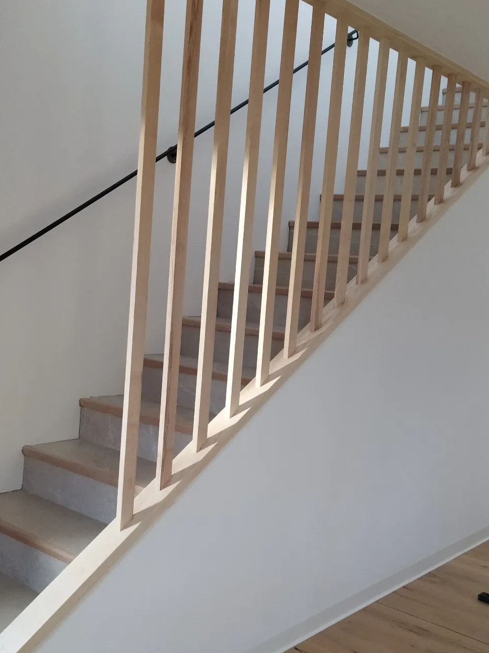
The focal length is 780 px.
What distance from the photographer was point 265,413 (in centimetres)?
260

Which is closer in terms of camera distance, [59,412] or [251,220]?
[251,220]

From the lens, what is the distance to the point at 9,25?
109 inches

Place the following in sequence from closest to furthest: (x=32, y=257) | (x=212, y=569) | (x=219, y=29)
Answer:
(x=212, y=569) < (x=32, y=257) < (x=219, y=29)

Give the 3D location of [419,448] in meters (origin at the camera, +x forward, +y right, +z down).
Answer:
(3.55, 0.80, 0.56)

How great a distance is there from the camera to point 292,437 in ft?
9.02

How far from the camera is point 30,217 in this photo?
2898 mm

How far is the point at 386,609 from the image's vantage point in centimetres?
325

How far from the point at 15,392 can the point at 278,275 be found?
152 centimetres

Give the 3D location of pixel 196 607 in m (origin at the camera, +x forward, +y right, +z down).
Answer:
(2.45, -0.15, 0.89)

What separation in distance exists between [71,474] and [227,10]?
64.4 inches

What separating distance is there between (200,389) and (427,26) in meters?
1.61

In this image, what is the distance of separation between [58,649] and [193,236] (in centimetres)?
212

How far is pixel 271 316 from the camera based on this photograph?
2.57m

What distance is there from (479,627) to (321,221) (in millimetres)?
1765

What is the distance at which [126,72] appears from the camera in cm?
319

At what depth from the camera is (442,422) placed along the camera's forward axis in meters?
3.69

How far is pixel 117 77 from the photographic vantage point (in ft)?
10.4

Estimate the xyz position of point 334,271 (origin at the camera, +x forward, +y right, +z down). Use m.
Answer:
(3.71, 0.43, -0.26)

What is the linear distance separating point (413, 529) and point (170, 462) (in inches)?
67.9

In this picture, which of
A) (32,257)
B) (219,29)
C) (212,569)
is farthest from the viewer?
(219,29)

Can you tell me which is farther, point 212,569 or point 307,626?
point 307,626
